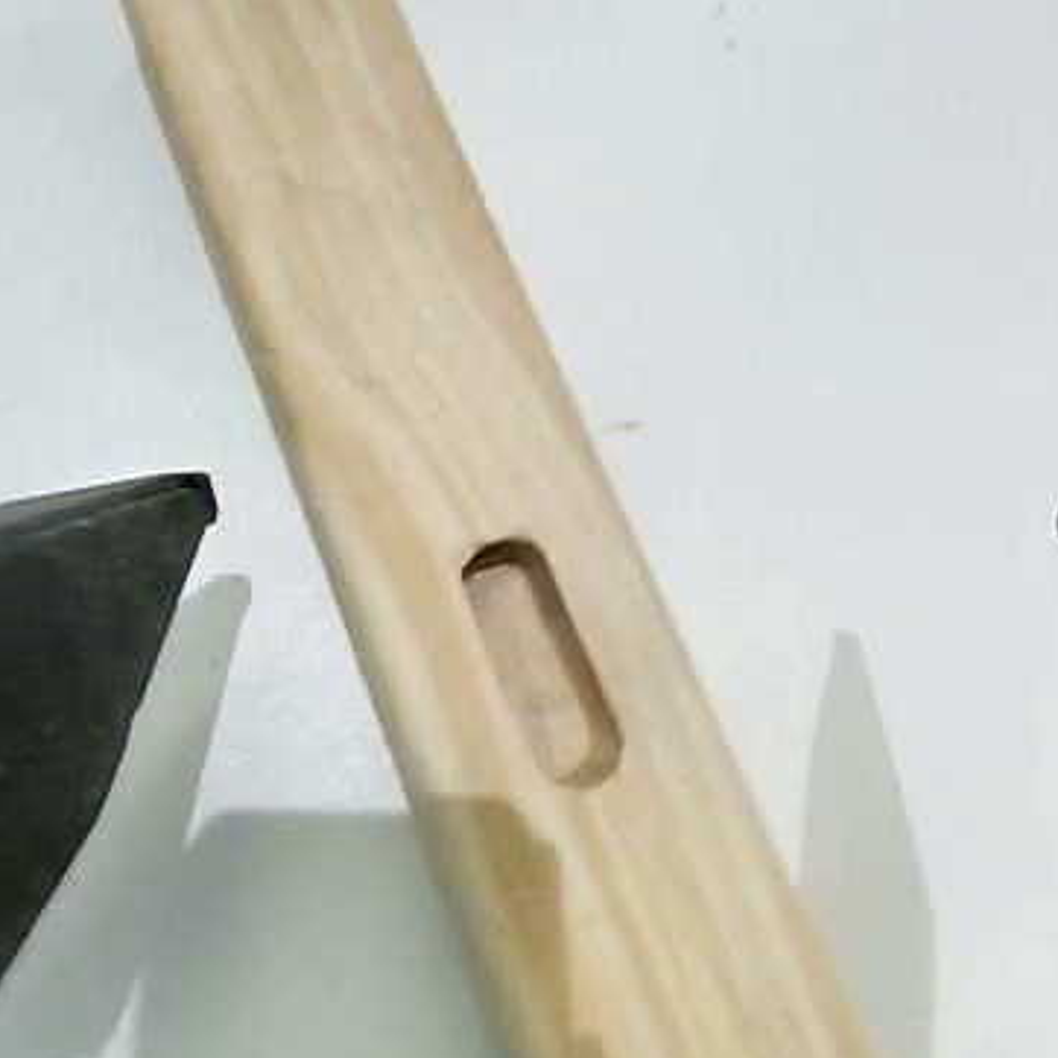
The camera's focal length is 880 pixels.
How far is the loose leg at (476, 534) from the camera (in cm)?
11.1
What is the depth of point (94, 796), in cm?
8.0
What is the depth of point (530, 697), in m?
0.109
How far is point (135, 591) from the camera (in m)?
0.086
